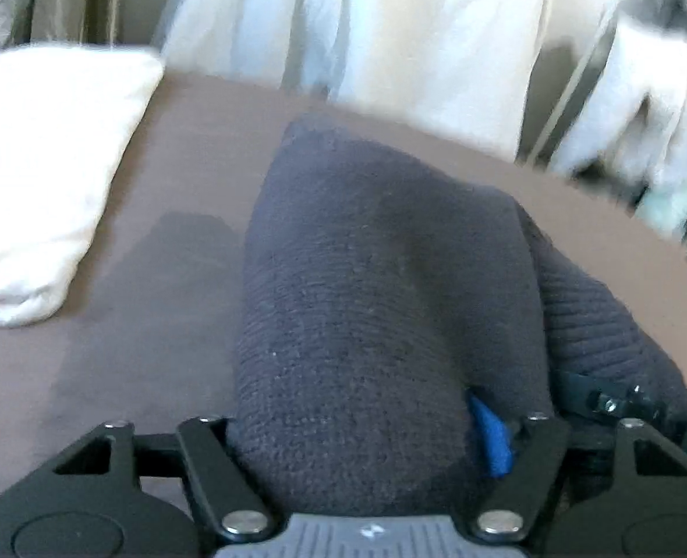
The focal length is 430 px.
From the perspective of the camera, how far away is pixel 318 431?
0.099 metres

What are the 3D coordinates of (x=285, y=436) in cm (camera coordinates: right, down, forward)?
(-1.4, 3.7, 9.9)

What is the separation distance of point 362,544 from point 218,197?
0.374 m

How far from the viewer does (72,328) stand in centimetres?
26.2

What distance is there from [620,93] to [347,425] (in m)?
1.151

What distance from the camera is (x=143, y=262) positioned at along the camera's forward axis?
1.045 feet

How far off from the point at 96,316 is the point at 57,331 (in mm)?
32

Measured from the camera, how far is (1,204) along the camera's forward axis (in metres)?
0.285

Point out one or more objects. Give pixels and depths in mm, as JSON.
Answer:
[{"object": "brown bed sheet", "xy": [16, 390], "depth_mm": 217}, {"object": "white pillow", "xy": [16, 180], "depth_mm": 306}]

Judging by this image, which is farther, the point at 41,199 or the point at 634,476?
the point at 41,199

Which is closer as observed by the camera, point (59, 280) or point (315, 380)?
point (315, 380)

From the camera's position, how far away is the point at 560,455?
3.10 inches

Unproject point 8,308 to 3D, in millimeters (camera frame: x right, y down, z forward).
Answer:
(-242, 14, 247)

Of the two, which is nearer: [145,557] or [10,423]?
[145,557]

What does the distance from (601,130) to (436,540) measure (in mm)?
1182

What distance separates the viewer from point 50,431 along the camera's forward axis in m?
0.208

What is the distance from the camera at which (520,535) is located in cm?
5.7

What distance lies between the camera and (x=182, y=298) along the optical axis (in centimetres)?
30.6
